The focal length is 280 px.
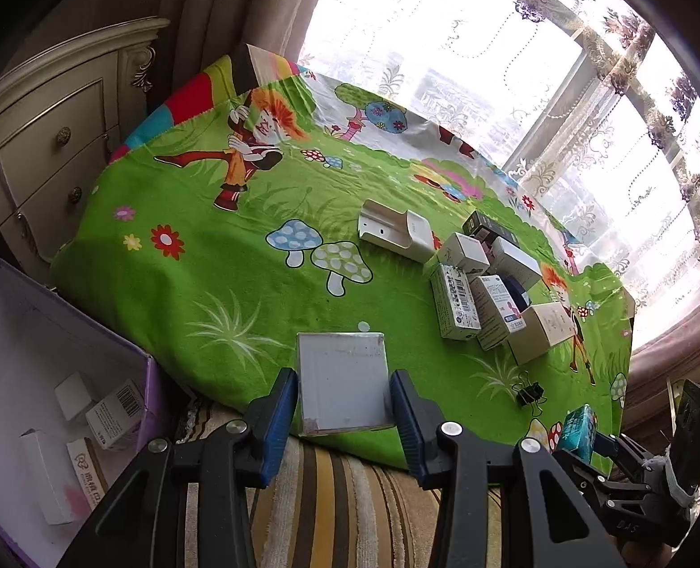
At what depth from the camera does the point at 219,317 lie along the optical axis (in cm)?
18.0

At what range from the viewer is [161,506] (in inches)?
1.45

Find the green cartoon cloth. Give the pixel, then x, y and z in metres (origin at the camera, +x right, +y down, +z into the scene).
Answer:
(222,271), at (-0.100, -0.011, 0.201)

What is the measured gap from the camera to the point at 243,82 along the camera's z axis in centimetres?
28.8

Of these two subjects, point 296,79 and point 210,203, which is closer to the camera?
point 210,203

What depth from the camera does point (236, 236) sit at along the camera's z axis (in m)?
0.224

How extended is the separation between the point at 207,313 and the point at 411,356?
16.4 centimetres

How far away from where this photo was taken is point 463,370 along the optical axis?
0.758 ft

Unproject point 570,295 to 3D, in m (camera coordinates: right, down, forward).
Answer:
(0.477, 0.015, 0.454)

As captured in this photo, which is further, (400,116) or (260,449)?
(400,116)

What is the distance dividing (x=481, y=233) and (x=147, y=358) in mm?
395

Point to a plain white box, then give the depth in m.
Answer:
(342, 382), 0.109 m

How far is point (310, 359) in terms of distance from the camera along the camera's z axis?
0.112 metres

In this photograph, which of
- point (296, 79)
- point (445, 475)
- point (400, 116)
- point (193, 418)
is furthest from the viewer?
point (400, 116)

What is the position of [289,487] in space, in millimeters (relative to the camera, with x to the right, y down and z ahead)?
(-31, 105, 112)

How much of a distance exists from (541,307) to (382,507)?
10.26 inches

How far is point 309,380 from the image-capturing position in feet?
0.348

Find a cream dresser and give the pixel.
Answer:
[56,141]

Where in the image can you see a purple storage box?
(56, 396)

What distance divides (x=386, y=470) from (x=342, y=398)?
101mm

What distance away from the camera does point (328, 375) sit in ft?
0.358
